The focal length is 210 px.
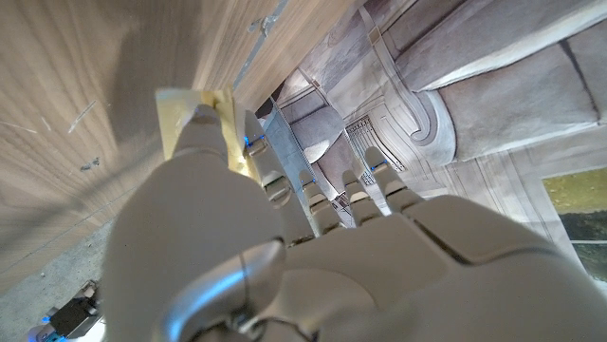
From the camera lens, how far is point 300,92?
60.6 cm

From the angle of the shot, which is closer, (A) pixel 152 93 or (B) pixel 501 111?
(A) pixel 152 93

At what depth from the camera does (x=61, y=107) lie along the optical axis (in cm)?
13.9

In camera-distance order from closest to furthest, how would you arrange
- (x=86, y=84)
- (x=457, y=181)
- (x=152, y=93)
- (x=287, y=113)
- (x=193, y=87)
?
(x=86, y=84)
(x=152, y=93)
(x=193, y=87)
(x=457, y=181)
(x=287, y=113)

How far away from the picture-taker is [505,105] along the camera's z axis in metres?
0.378

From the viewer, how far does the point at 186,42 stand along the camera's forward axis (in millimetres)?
171

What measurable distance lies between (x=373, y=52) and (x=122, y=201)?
660 millimetres

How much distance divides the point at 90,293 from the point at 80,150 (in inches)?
5.36

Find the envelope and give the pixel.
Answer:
[174, 116]

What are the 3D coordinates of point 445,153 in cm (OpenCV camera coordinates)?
(33.7, -4.8, 48.6)

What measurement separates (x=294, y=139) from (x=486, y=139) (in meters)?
0.500

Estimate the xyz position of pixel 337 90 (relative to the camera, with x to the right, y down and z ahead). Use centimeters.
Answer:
(10.1, -20.8, 55.9)

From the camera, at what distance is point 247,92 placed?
0.439 metres

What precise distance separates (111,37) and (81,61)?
21mm

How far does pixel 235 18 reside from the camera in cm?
18.9

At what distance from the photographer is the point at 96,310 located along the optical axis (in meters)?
0.214

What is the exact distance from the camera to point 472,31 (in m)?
0.332

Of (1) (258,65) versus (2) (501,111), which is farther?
(2) (501,111)
